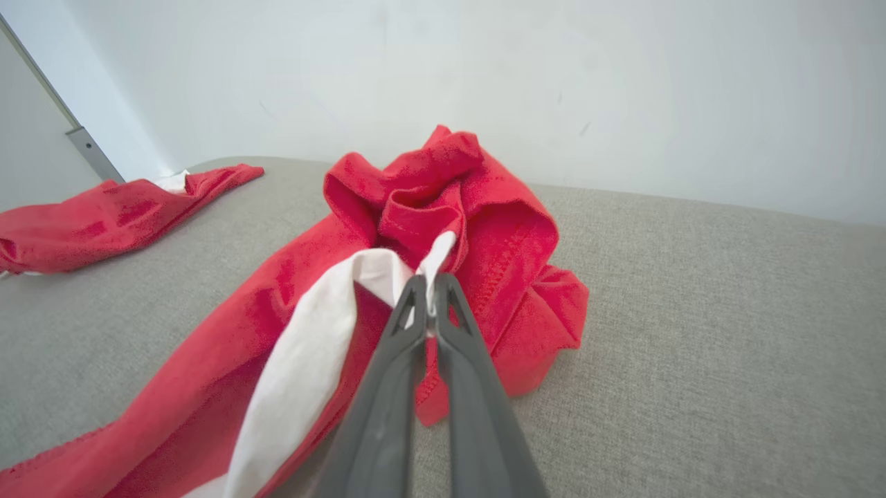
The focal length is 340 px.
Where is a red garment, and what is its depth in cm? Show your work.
Position in the image: (69, 234)
Opposite edges: (120, 185), (140, 247)
Size in the image = sqrt((140 - 120)^2 + (247 - 185)^2) = 65 px
True size: about 5.8 cm
Depth = focal length * true size / size in the image = 340 * 5.8 / 65 = 30.3 cm
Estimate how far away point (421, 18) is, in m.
0.422
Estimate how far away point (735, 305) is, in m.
0.177
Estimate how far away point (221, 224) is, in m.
0.324
